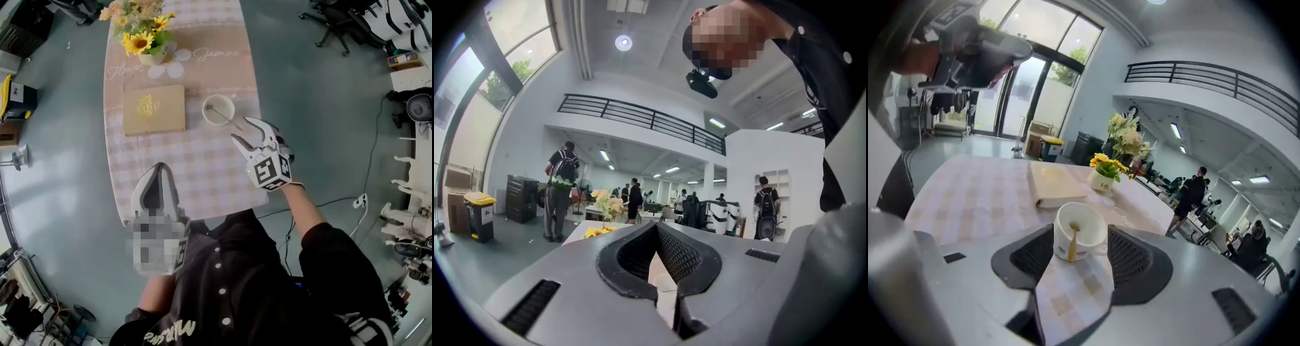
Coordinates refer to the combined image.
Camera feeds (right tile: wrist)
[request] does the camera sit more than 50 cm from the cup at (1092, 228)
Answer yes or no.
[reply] no
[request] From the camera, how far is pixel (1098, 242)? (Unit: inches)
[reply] 6.7 in
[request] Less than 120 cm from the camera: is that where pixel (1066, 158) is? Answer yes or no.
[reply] no
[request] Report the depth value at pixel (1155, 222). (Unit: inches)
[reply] 17.3 in
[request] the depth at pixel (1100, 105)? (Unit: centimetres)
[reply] 307.0 cm
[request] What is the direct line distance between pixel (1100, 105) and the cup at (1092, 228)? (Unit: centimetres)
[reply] 365.4 cm
